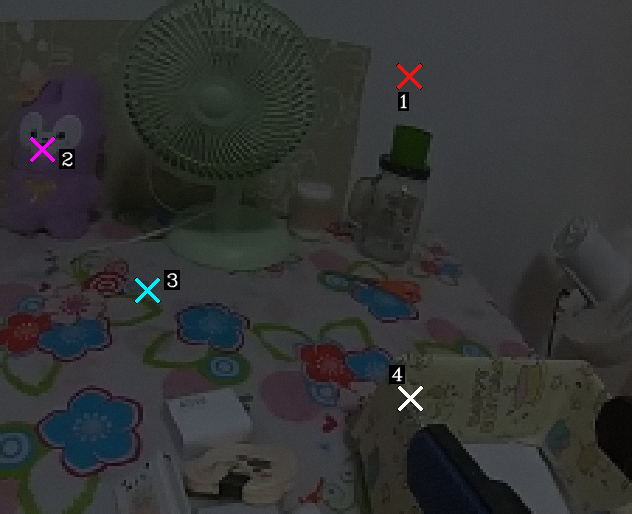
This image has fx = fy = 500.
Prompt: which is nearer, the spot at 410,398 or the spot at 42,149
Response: spot at 410,398

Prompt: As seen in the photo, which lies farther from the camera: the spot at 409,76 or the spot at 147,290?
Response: spot at 409,76

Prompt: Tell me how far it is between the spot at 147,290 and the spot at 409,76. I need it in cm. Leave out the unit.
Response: 51.7

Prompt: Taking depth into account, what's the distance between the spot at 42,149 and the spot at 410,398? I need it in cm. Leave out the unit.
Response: 52.9

